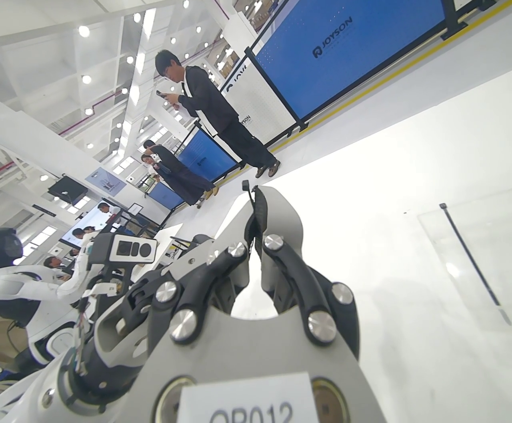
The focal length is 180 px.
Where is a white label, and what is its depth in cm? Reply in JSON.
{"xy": [283, 398], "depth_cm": 4.5}
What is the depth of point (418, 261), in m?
0.203
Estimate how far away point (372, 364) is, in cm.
17.7
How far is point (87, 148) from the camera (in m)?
4.571
